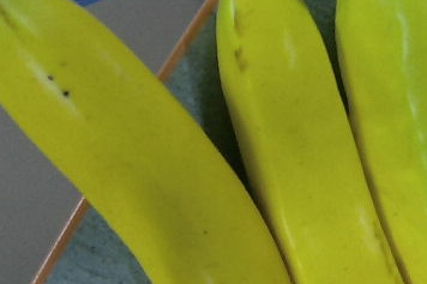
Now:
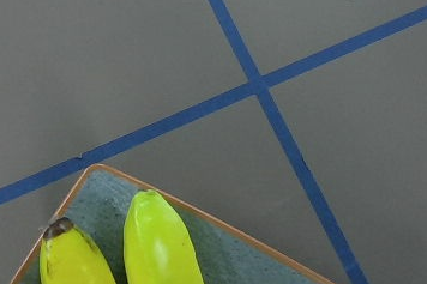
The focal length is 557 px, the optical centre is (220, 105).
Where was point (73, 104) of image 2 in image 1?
out of view
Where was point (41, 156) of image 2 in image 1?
out of view
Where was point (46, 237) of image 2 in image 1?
out of view
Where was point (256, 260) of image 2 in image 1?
out of view
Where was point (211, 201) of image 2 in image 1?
out of view
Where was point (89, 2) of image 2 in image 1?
out of view
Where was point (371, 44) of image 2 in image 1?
out of view
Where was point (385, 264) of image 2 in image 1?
out of view
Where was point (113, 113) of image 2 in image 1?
out of view
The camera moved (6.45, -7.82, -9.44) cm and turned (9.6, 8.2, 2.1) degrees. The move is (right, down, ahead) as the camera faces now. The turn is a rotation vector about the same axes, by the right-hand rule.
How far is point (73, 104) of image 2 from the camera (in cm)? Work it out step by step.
Match in image 1: out of view, so can't triangulate
Estimated depth ≈ 39.3 cm
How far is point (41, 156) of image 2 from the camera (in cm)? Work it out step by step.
Match in image 1: out of view, so can't triangulate
Estimated depth ≈ 38.1 cm
